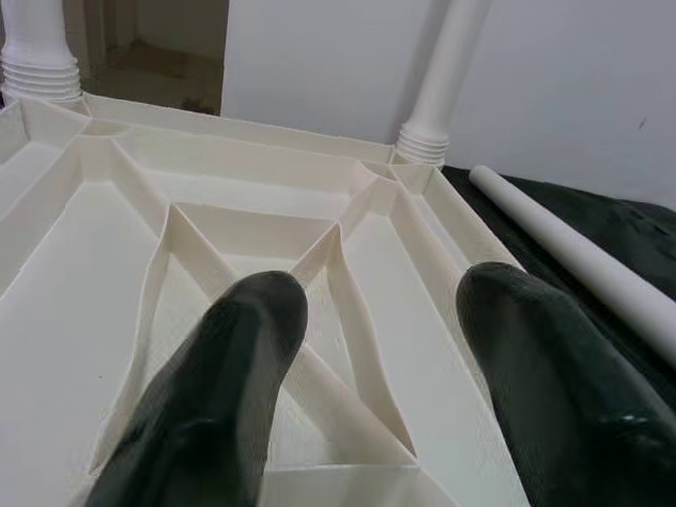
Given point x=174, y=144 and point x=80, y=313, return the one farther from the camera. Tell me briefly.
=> Farther: point x=174, y=144
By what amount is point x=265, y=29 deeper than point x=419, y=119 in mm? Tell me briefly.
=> by 59 mm
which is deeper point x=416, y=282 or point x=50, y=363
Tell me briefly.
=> Point x=416, y=282, it's more distant.
